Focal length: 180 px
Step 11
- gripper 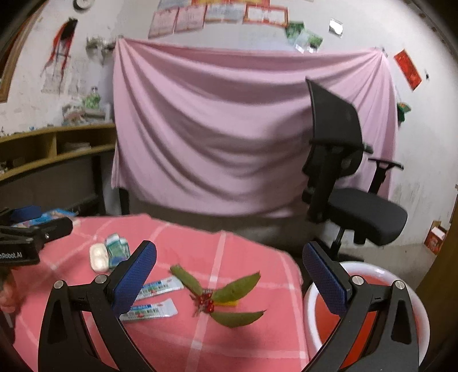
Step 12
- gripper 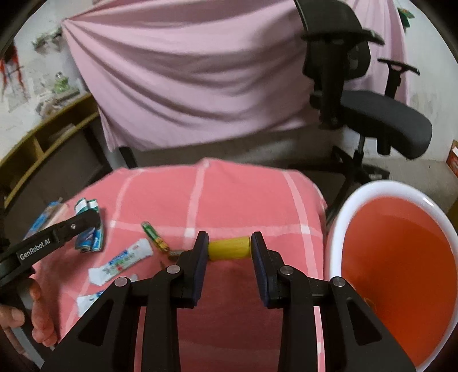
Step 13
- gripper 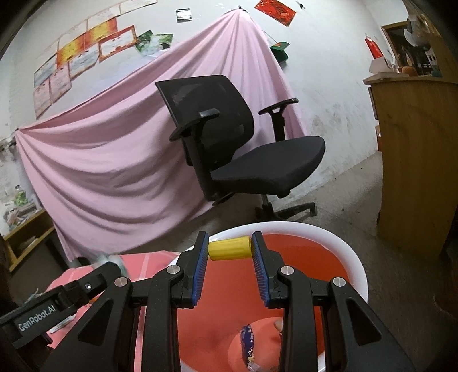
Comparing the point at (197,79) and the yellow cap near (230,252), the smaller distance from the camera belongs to the yellow cap near (230,252).
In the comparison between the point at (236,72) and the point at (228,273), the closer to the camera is the point at (228,273).
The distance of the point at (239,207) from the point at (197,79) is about 0.828 m.
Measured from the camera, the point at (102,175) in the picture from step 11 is 1.097 m away.
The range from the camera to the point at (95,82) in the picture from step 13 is 0.703 m.
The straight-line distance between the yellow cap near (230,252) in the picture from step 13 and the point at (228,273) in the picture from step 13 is 0.210 m.
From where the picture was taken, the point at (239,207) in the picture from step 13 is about 1.155 m away.
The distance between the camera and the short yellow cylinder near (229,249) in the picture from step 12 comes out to 0.117 m.
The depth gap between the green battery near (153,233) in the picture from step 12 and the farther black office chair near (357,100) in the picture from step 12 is 0.221 m.
